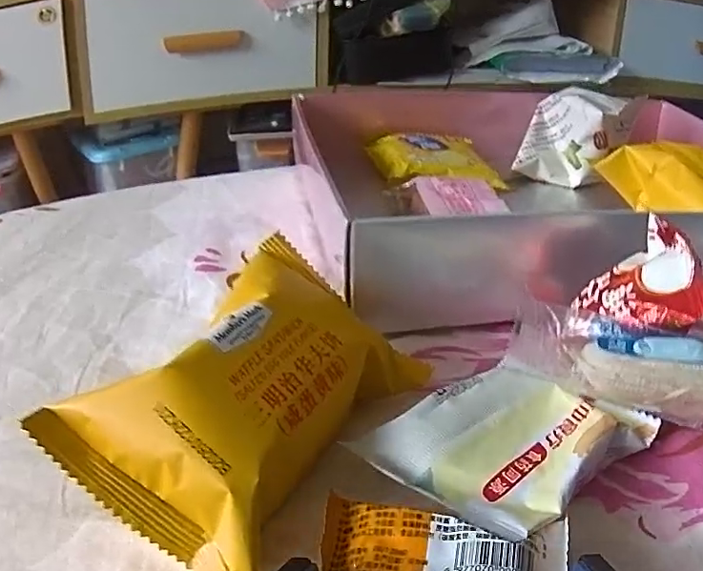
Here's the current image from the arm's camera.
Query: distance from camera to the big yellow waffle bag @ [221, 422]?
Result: 17.1 centimetres
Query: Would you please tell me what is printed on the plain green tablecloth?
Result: The tablecloth isn't plain green; it is a pale cloth with pink floral patterns.
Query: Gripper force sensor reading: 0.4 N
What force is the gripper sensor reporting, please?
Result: 0.4 N
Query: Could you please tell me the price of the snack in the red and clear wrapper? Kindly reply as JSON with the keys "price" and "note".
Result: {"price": null, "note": "The price can't be told from the photo."}
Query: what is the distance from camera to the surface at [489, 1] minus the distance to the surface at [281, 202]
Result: 80.6 centimetres
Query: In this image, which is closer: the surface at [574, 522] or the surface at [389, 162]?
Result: the surface at [574, 522]
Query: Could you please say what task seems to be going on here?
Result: Possibly sorting packaged snacks
